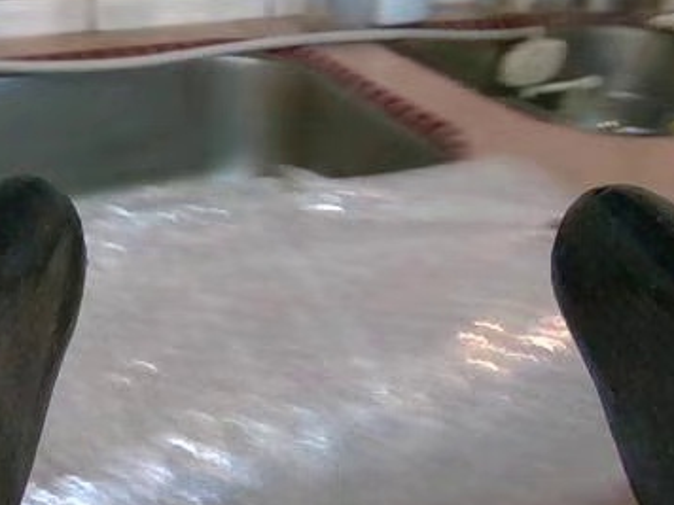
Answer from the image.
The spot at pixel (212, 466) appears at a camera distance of 25 centimetres.
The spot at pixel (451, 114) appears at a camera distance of 58 centimetres.
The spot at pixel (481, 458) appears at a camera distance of 30 centimetres.
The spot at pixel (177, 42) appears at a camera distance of 70 centimetres.
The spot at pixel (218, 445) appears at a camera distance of 25 centimetres.
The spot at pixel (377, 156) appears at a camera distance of 61 centimetres.
